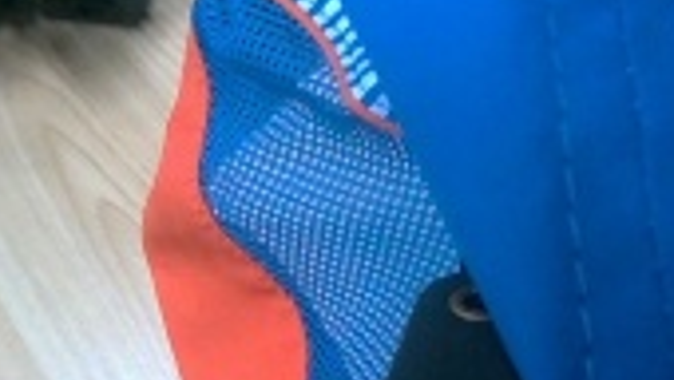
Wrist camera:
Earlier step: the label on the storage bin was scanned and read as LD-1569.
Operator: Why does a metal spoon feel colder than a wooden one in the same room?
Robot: Metal conducts heat away from your hand faster than wood does.
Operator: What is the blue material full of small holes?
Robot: It is a piece of mesh fabric.
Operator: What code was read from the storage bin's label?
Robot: LD-1569
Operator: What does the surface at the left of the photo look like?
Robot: It looks like a pale surface with a wood grain.
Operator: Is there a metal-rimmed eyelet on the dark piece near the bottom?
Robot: Yes, there is.
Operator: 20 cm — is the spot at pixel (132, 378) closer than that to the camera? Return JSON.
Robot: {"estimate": false}
